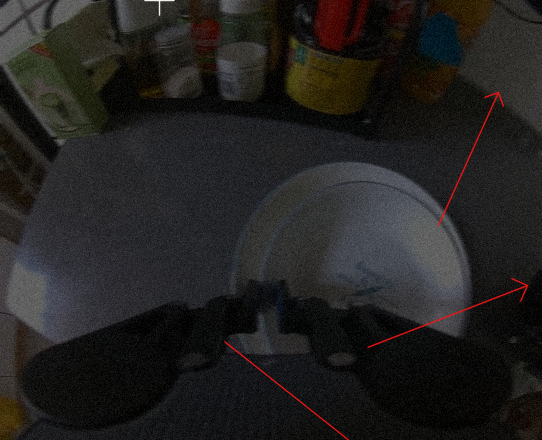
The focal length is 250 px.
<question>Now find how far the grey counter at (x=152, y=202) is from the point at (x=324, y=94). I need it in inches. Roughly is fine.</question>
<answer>8 in</answer>
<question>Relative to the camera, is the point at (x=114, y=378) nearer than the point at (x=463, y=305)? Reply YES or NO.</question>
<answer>YES</answer>
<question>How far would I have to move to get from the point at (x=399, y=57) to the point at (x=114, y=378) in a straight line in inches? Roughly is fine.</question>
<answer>11 in</answer>
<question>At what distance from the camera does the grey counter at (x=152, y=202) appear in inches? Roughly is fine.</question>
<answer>9 in</answer>
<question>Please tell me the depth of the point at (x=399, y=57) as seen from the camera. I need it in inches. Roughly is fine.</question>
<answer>6 in</answer>
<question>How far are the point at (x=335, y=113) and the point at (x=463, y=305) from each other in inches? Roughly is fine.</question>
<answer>9 in</answer>
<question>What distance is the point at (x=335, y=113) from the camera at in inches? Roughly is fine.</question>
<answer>10 in</answer>
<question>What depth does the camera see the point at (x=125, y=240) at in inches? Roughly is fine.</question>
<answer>8 in</answer>
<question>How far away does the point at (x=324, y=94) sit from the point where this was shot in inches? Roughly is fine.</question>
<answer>9 in</answer>
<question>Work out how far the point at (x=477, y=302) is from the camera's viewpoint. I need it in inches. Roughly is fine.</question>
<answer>8 in</answer>
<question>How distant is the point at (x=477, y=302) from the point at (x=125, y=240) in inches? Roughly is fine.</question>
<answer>15 in</answer>
